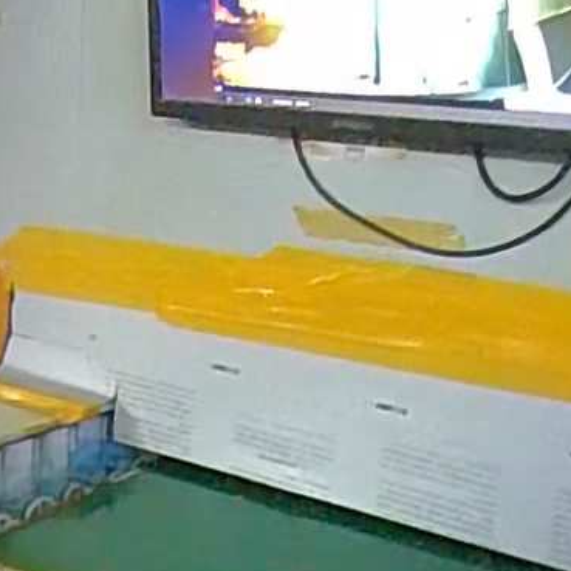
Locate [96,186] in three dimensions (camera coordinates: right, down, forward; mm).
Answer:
(-248, -131, 1278)

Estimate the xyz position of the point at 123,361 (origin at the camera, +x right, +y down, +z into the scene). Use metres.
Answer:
(-0.199, 0.093, 1.189)

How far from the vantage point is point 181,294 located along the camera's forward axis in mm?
1128

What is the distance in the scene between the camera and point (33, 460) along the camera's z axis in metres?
1.106

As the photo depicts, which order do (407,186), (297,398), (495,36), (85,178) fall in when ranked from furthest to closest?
(85,178), (297,398), (407,186), (495,36)

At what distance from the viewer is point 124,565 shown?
1071 millimetres

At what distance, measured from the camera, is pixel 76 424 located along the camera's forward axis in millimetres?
1158

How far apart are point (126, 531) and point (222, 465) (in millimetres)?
130

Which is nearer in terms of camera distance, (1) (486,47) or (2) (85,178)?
(1) (486,47)

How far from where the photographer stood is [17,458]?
109.4 cm

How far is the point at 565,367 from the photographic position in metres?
0.900

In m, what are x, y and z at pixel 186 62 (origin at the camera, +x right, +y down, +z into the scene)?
(-0.105, -0.240, 1.031)

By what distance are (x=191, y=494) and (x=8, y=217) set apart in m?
0.512

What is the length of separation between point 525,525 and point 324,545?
0.739 feet

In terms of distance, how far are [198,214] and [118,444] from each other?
0.986 ft

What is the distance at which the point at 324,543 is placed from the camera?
1.032 m

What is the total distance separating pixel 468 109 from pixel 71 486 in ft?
2.062

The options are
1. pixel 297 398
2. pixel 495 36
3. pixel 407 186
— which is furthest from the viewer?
pixel 297 398

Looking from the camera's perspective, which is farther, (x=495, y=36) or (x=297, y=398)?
(x=297, y=398)

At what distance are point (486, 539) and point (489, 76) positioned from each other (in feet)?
1.517

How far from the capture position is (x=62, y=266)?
1.224 metres

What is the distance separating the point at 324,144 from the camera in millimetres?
1004

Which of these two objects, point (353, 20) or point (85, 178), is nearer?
point (353, 20)
